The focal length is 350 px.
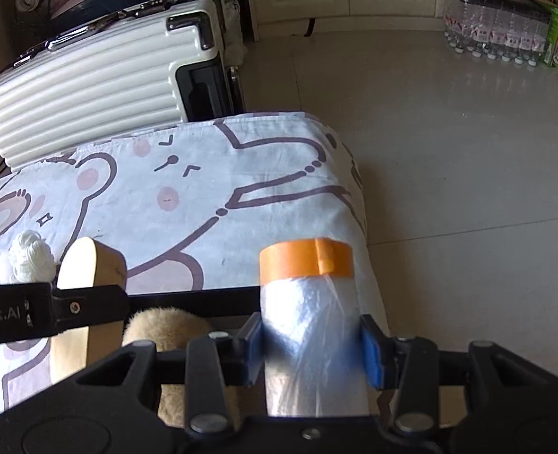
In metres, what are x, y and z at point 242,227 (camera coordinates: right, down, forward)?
(-0.041, 0.000, 0.388)

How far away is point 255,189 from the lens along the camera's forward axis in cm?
42.3

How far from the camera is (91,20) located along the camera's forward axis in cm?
56.2

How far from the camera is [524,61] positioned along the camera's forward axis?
97.3 cm

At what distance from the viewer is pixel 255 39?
4.002 feet

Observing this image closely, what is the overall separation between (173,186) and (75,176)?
8.01 inches

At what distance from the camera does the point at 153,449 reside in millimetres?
48

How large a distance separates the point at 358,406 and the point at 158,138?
0.505 m

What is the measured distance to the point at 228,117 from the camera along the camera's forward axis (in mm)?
523

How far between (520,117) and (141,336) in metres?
1.002

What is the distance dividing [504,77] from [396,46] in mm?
399

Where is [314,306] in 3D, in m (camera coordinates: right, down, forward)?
(0.012, 0.026, 0.113)

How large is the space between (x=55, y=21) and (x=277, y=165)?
64.0cm

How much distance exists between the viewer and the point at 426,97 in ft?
2.779

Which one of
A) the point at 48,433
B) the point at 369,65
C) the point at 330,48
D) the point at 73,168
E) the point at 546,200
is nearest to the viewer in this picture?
the point at 48,433

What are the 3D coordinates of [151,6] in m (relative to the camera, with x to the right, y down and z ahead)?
(-0.219, -0.361, 0.470)

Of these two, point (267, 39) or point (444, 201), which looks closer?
point (444, 201)

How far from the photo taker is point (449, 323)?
458 millimetres

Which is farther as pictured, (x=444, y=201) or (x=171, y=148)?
(x=444, y=201)

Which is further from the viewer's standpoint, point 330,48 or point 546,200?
point 330,48

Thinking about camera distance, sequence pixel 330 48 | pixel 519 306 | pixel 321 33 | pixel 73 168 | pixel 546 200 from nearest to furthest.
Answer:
pixel 519 306 → pixel 73 168 → pixel 546 200 → pixel 330 48 → pixel 321 33

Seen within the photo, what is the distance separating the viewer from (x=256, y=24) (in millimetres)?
1176

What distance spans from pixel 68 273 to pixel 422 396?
192mm
